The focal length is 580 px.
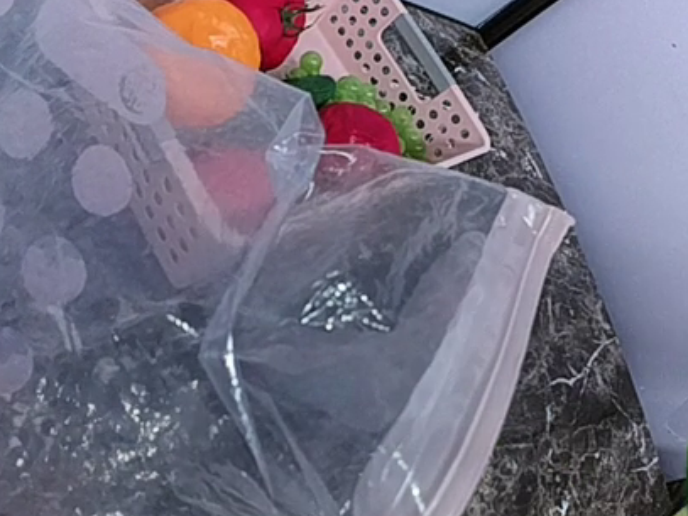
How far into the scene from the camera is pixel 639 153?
707 mm

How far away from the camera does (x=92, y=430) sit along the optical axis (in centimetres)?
24.8

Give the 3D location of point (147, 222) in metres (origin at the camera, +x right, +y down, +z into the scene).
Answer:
(-0.108, -0.020, 0.308)

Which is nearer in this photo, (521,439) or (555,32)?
(521,439)

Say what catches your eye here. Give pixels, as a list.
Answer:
- pinkish zip strip (460, 384)

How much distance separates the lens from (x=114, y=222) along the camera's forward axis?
29.7cm

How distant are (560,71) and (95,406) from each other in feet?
2.530

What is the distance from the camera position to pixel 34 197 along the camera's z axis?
0.272 metres

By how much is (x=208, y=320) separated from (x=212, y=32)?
157 mm

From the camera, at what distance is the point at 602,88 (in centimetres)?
74.2

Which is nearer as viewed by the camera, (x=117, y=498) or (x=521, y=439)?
(x=117, y=498)

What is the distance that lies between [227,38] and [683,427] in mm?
732

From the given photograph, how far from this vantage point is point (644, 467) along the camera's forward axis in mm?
604

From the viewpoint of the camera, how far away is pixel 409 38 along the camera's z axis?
1.576 feet

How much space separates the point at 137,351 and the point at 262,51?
0.215m

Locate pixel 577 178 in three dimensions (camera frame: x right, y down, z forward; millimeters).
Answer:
(331, -117, 778)

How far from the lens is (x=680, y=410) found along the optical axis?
2.222 feet

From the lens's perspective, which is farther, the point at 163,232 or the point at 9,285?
the point at 163,232
